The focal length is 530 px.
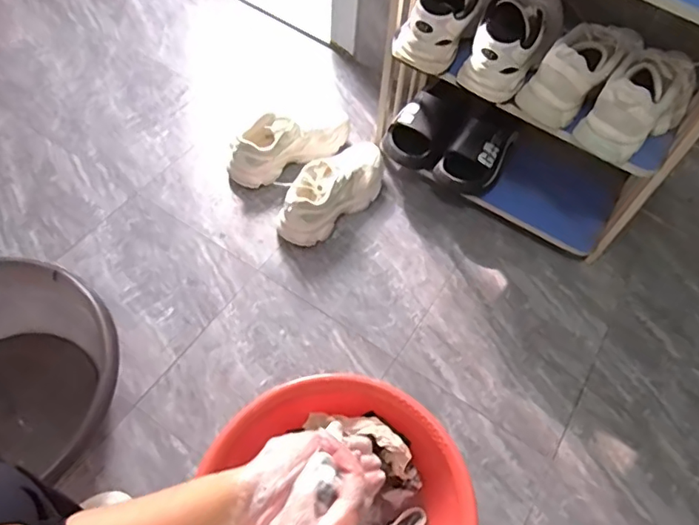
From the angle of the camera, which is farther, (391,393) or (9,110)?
(9,110)

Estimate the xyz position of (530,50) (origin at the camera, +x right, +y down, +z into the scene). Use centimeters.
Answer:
(27.9, -32.7, 80.1)

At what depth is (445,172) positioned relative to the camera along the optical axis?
1.03 m

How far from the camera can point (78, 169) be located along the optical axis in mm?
1168

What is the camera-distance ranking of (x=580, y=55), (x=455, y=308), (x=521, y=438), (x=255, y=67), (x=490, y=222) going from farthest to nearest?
(x=255, y=67)
(x=490, y=222)
(x=455, y=308)
(x=521, y=438)
(x=580, y=55)

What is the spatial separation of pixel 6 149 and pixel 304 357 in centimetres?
83.9

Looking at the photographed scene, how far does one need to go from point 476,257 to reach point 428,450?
421 millimetres

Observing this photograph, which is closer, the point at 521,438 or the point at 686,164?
the point at 521,438

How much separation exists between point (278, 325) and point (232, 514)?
1.971 feet

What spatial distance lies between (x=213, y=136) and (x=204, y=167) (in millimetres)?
103

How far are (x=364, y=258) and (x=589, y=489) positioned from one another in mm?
548

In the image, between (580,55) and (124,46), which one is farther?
(124,46)

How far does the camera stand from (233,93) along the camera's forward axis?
134.2 centimetres

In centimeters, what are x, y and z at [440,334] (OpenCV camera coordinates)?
(16.5, 13.0, 94.5)

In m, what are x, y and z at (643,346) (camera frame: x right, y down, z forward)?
(0.547, 0.157, 0.956)

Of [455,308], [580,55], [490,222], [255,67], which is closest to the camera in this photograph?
[580,55]

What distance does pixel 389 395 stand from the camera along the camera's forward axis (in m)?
0.77

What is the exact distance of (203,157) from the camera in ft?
3.87

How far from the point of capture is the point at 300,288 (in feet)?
3.23

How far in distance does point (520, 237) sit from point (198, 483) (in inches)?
33.42

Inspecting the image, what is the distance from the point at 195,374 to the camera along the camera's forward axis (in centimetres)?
90.0

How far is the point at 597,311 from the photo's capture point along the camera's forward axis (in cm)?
98.6

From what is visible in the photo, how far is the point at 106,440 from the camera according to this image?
32.91 inches
